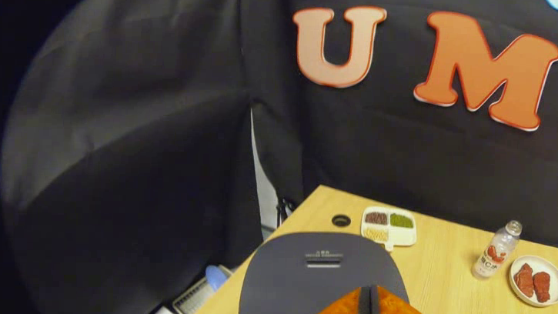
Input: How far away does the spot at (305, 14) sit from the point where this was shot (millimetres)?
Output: The depth is 716mm.
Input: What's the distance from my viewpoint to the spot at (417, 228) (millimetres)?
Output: The spot at (417, 228) sits about 614mm away.
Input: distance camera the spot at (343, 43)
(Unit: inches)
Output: 26.7in.
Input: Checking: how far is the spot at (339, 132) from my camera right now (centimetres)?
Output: Roughly 81.9cm from the viewpoint.
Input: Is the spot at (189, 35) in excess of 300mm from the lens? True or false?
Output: true
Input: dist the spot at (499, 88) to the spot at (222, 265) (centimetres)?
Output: Around 130.8cm, point to point.
